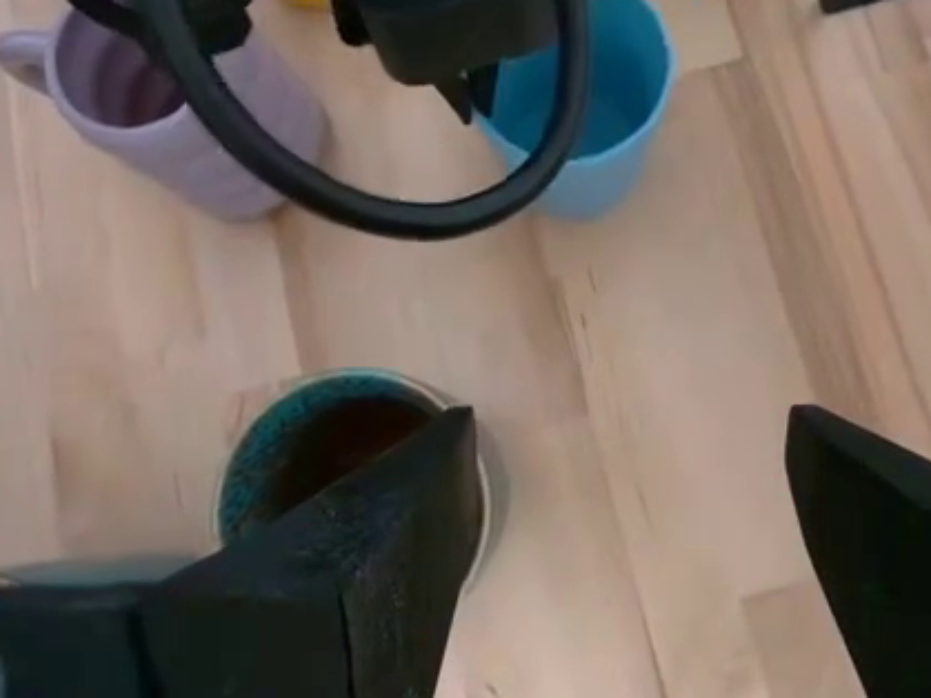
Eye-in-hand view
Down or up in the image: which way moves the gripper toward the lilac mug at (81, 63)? up
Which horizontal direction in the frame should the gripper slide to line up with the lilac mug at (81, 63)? left
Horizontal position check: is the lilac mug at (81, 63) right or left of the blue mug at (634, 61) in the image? left
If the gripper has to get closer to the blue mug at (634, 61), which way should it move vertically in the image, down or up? up
